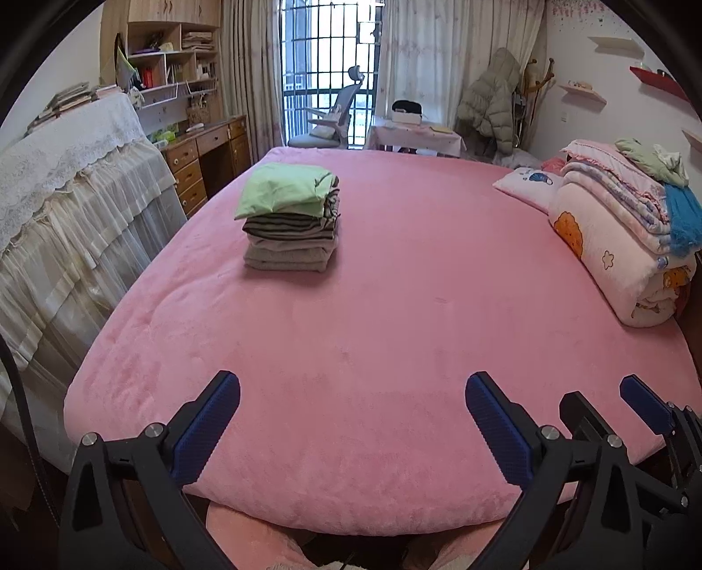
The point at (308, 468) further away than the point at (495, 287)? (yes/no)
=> no
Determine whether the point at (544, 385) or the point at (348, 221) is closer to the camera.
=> point at (544, 385)
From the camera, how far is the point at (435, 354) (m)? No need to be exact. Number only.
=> 0.49
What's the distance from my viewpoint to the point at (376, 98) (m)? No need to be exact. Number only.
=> 1.89
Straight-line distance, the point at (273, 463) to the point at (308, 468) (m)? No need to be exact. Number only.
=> 0.05
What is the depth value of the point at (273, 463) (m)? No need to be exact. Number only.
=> 0.34
